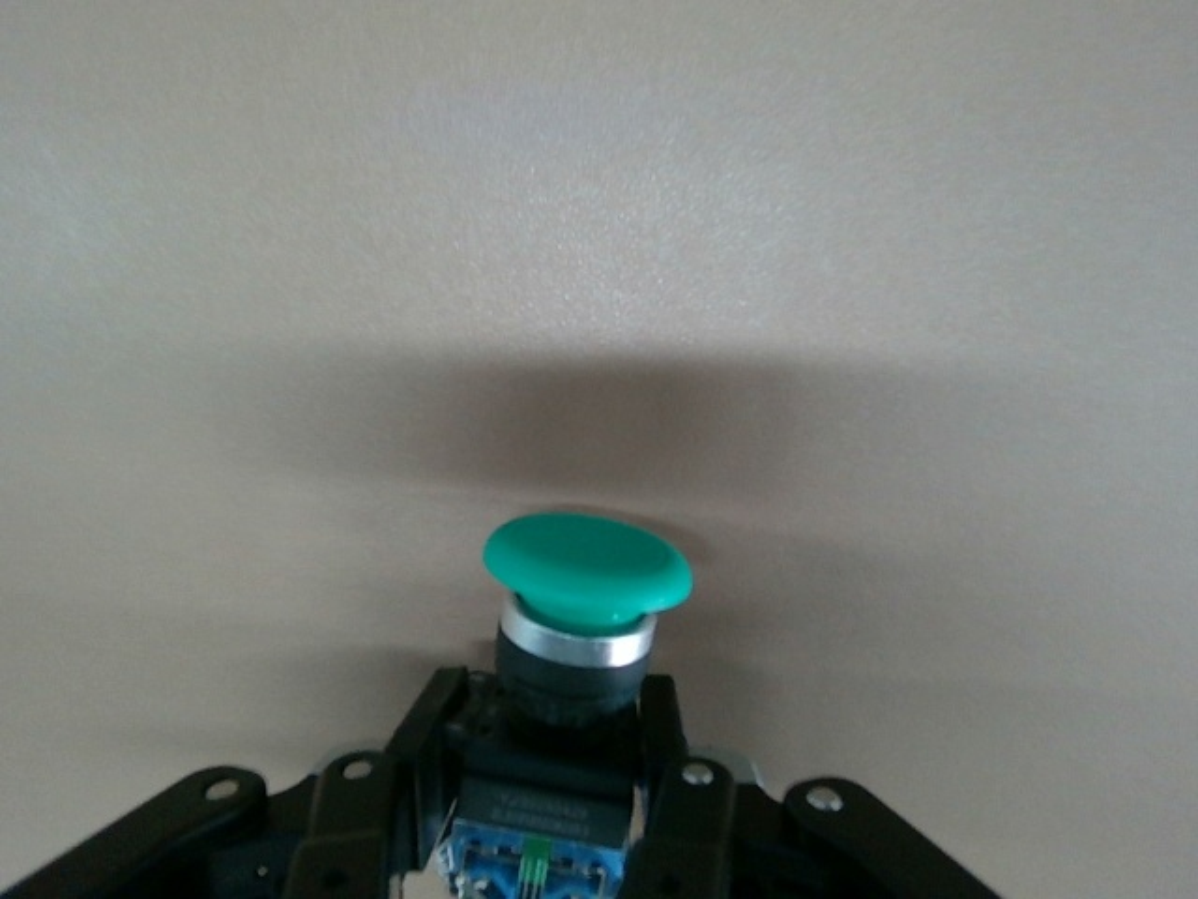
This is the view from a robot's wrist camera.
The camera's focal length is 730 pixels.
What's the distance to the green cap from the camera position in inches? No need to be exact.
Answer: 5 inches from the camera.
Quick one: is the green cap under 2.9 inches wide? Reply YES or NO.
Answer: YES
